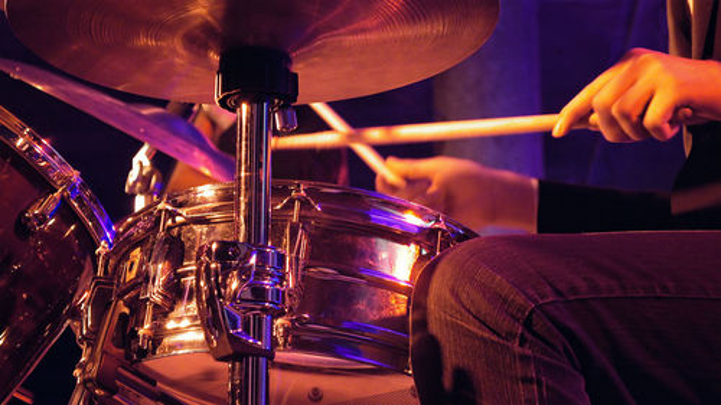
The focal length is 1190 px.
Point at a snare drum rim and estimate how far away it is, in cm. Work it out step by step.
Position in the image: (372, 199)
Edge pixels: (118, 222), (476, 234)
Size in pixels = sqrt((476 - 118)^2 + (234 - 222)^2) = 358 px
Actual size ≈ 34.6 cm
Depth = focal length * actual size / size in pixels = 1190 * 34.6 / 358 = 115.0 cm
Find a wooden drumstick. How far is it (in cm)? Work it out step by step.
Position in the image: (423, 133)
Edge pixels: (273, 144), (590, 124)
Size in pixels = sqrt((590 - 273)^2 + (144 - 124)^2) = 318 px
Actual size ≈ 31.8 cm
Depth = focal length * actual size / size in pixels = 1190 * 31.8 / 318 = 119.0 cm
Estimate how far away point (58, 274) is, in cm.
120.9
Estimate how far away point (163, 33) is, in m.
1.02
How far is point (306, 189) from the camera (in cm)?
113.8
